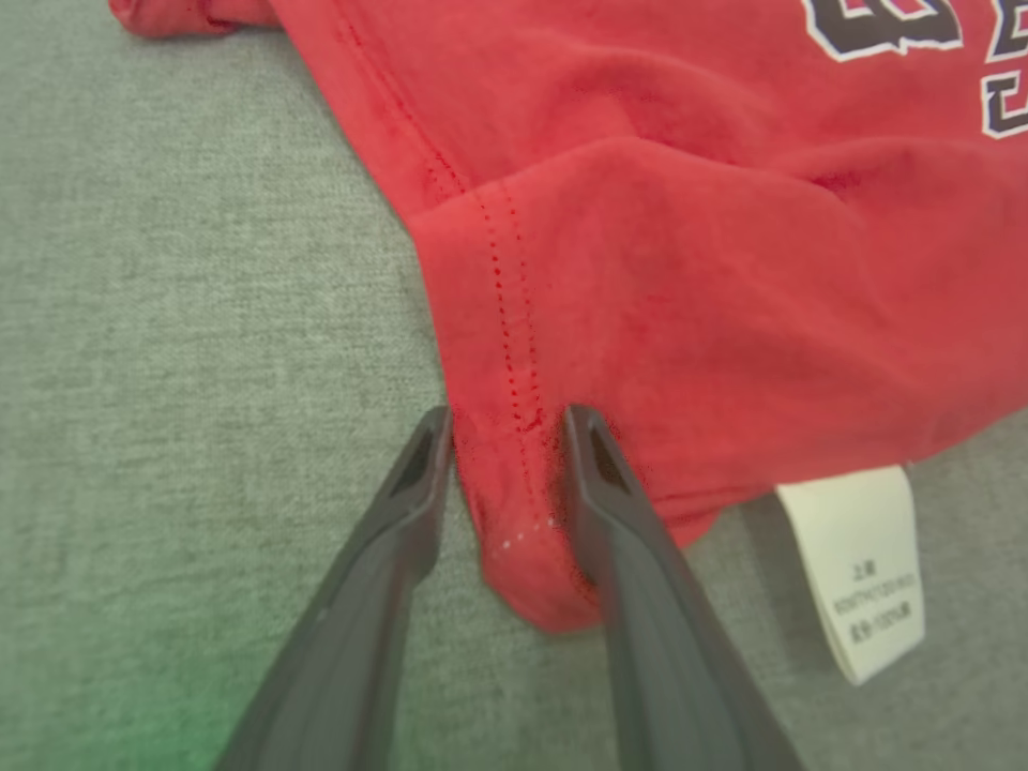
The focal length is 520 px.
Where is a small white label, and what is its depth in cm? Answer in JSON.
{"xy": [851, 512], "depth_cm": 9.3}
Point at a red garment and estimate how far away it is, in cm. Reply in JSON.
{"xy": [795, 221], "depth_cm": 11.2}
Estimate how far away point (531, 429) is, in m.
0.101
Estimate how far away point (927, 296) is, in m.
0.127
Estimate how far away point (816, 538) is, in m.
0.085
